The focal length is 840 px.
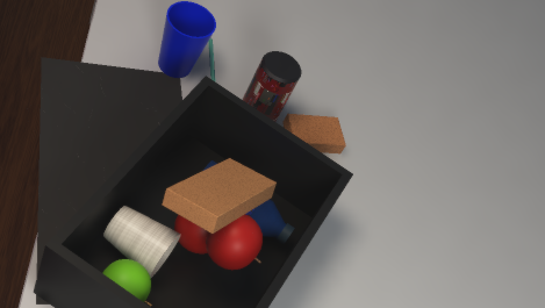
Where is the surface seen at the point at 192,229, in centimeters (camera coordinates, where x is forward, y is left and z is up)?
(113.0, 10.9, -10.2)

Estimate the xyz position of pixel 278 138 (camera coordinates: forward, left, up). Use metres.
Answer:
(1.226, -0.008, 0.022)

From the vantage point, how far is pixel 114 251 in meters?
1.140

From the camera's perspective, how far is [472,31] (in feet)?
5.700

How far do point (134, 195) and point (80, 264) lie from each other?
0.239 metres

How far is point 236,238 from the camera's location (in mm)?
1072

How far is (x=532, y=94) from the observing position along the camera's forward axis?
5.510 feet

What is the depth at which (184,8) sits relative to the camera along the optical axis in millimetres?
1342

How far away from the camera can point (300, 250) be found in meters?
1.103

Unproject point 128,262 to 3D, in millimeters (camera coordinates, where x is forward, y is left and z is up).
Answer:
(1063, 184, -138)

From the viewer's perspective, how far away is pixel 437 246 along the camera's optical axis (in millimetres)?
1353

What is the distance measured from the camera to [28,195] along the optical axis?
2175 millimetres

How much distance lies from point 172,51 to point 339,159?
1.073ft

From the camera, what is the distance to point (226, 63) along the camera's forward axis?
4.720ft
